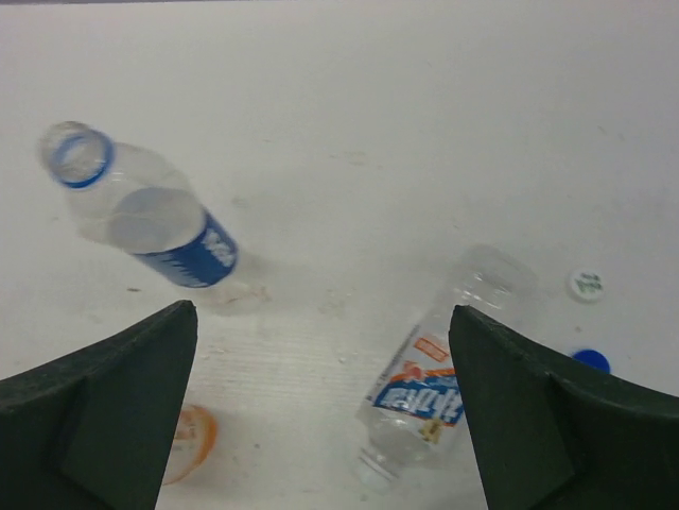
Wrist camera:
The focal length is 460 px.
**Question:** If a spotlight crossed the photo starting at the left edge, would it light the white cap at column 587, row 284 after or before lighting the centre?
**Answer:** After

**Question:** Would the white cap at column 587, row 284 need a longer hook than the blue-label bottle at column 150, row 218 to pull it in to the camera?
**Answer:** Yes

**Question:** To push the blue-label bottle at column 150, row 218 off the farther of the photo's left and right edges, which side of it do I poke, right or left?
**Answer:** Left

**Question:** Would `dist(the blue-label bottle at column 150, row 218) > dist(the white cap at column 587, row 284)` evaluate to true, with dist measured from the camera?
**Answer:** No

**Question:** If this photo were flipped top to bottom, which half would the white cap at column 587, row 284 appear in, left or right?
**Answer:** Right

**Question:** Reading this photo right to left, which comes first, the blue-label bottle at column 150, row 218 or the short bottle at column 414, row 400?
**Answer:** The short bottle

